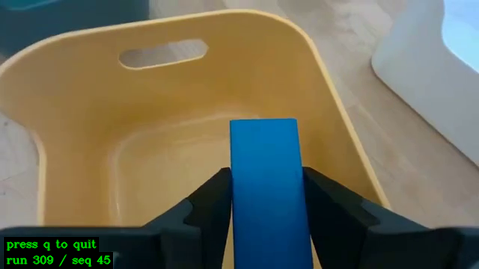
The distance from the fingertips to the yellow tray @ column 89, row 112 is 10.9 centimetres.
